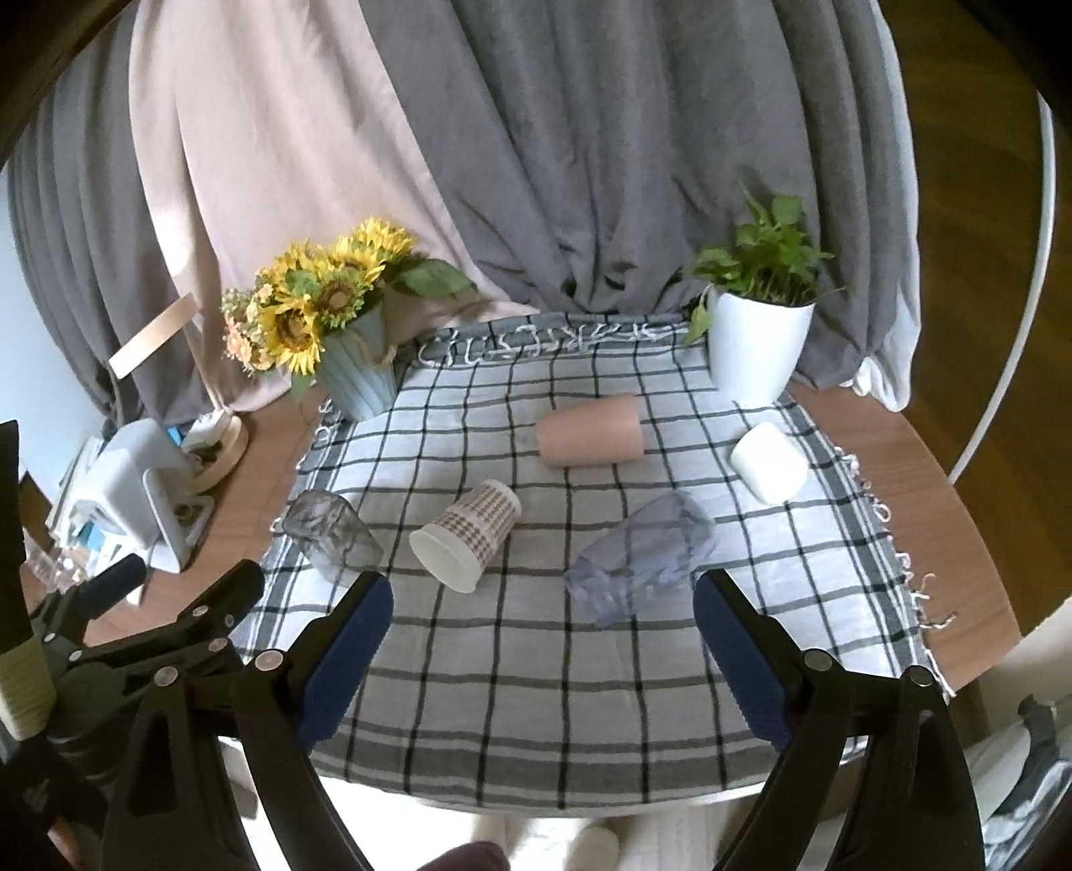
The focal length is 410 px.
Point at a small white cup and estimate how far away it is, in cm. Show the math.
Position in the image: (459, 543)
Opposite edges: (442, 514), (498, 549)
Size in pixels = sqrt((498 - 442)^2 + (549 - 514)^2) = 66 px
Real size ≈ 5.7 cm
Depth = focal length * real size / size in pixels = 410 * 5.7 / 66 = 35.4 cm
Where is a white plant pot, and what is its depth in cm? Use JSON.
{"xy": [754, 340], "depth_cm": 41.8}
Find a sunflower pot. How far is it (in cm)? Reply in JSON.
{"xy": [355, 370], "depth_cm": 50.3}
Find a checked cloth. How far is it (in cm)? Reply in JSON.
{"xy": [489, 699], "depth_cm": 28.5}
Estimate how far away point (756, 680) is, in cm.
7.1
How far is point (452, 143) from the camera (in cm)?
40.5
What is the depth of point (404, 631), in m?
0.334
